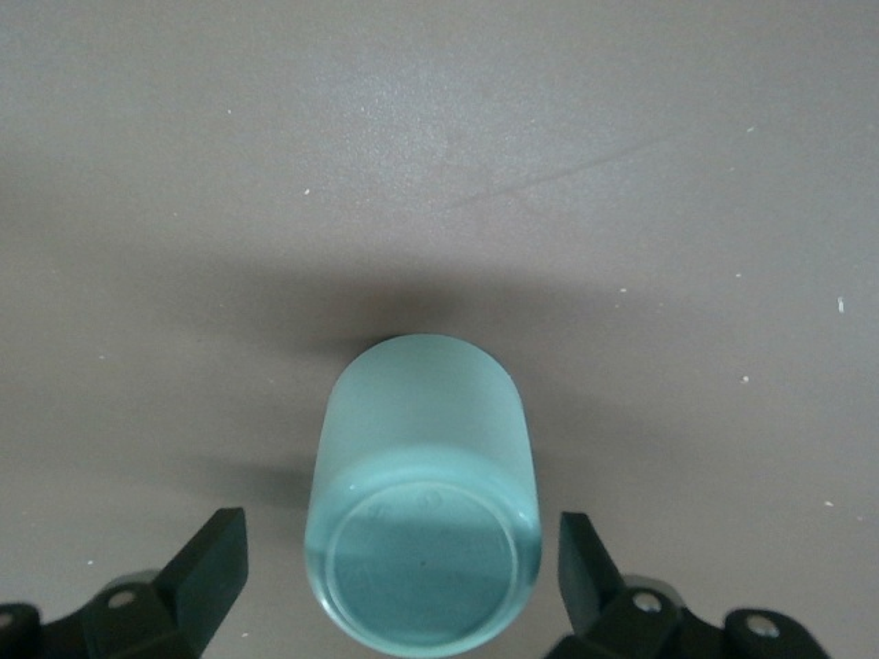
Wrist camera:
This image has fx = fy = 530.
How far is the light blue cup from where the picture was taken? Somewhere near 120 mm.
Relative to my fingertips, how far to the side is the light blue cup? It comes to 6 mm right.
